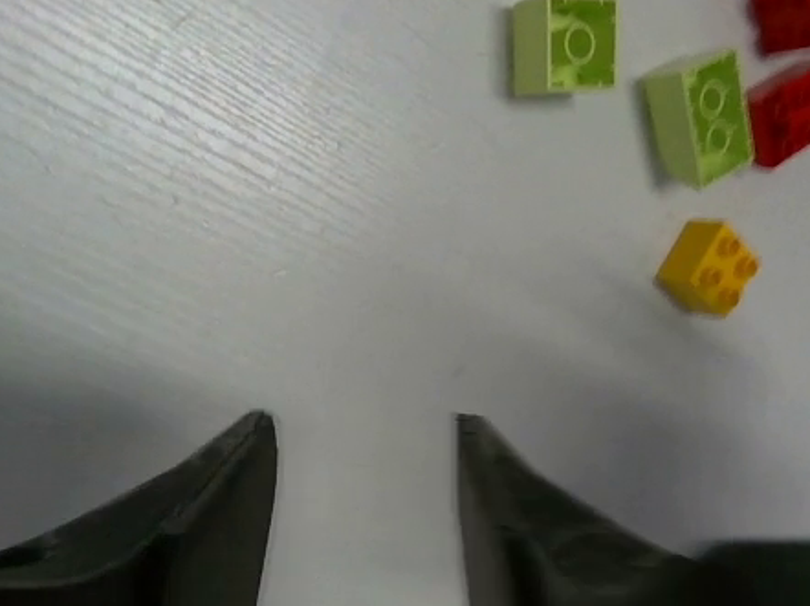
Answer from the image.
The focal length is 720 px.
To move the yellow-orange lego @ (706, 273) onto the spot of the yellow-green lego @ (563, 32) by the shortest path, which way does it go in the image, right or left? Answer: left
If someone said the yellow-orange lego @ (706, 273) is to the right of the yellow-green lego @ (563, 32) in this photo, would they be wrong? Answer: no
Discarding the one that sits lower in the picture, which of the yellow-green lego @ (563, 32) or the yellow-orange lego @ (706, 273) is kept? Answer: the yellow-green lego
